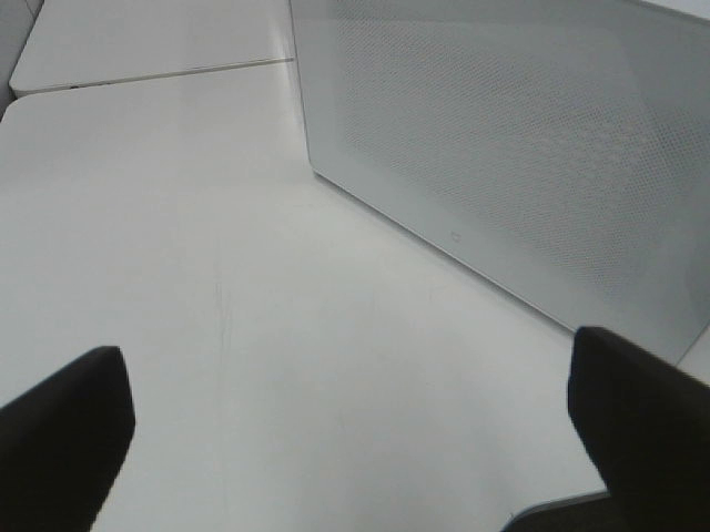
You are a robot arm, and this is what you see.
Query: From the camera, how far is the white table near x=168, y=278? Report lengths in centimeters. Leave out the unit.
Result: 47.0
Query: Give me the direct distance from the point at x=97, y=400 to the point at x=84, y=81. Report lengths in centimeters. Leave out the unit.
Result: 68.2
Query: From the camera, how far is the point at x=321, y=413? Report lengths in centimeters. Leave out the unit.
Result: 38.5
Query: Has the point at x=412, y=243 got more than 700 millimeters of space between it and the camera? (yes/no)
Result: No.
